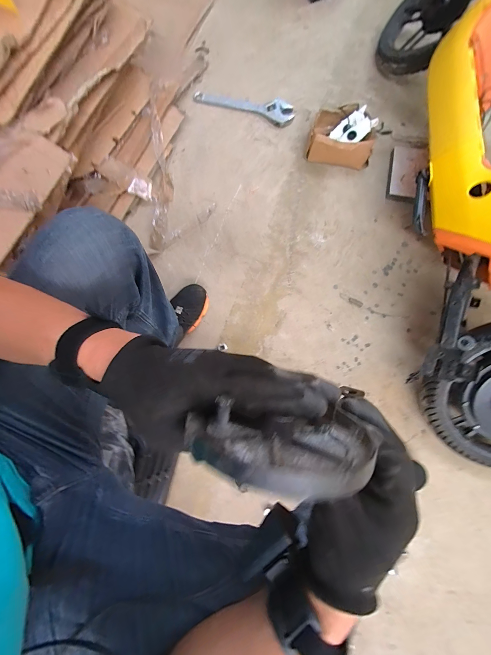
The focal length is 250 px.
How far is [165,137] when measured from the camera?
814 mm

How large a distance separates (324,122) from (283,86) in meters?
0.268

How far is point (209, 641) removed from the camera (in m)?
0.222

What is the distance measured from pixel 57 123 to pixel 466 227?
98.6 cm

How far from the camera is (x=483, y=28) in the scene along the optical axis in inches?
24.60

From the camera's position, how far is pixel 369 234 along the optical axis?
2.653 feet

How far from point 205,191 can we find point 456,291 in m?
0.738

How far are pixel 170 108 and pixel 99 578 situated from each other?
1128mm

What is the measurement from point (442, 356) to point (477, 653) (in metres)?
0.711

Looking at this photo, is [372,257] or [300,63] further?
[300,63]

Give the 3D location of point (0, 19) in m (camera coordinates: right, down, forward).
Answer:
(-0.481, -0.603, 0.498)

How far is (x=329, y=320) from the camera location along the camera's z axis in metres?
0.749

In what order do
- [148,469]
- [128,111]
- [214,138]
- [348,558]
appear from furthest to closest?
[214,138]
[128,111]
[148,469]
[348,558]

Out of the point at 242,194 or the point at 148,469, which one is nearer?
the point at 148,469

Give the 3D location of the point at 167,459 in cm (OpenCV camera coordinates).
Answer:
(-17.4, 29.4, 56.6)

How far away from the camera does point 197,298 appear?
705mm

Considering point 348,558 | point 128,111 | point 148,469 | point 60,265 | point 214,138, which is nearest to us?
point 348,558

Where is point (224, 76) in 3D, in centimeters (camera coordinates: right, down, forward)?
(-7.6, -92.1, 93.1)

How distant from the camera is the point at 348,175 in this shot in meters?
0.837

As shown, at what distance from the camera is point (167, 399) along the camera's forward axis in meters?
0.177

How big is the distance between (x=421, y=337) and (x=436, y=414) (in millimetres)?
221

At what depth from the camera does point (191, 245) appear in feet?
2.586

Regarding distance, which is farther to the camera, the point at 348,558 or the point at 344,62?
the point at 344,62
